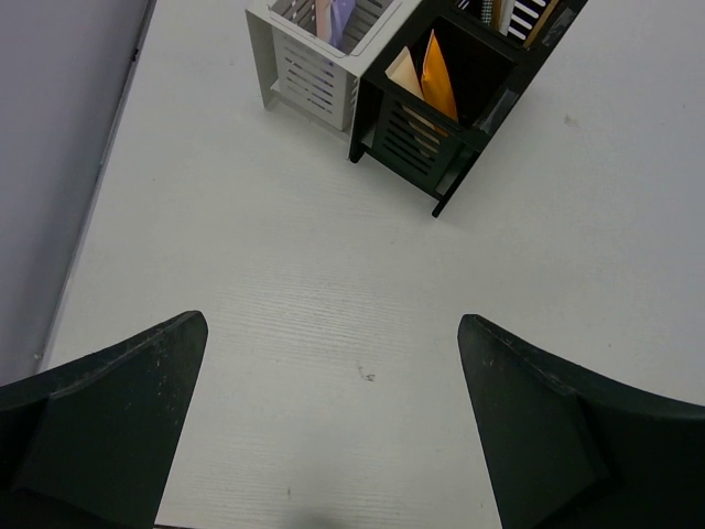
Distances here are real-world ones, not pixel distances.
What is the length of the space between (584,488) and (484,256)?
37.0 cm

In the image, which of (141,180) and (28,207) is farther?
(141,180)

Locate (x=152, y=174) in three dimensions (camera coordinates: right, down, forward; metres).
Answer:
(-0.197, -0.097, 0.430)

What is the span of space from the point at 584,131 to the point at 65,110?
0.535 m

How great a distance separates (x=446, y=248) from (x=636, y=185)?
222mm

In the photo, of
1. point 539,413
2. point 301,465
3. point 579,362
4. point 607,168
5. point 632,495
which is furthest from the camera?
point 607,168

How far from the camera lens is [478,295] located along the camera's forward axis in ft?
1.359

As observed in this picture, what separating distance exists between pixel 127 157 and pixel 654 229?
547 millimetres

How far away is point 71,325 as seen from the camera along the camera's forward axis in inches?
15.30

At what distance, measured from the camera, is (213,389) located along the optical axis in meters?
0.381

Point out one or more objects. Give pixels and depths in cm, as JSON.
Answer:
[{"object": "beige stick", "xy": [404, 72], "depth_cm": 32.3}, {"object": "orange tube", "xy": [440, 75], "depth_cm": 33.6}]

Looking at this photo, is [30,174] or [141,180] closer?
[30,174]

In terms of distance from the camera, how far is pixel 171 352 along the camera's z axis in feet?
0.399

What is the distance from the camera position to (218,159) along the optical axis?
1.435ft

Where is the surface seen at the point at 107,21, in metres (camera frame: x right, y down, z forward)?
(-0.256, -0.265, 0.451)

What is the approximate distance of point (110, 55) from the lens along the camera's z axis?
45.8cm

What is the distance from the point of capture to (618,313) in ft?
1.365

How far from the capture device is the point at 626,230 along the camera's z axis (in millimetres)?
439
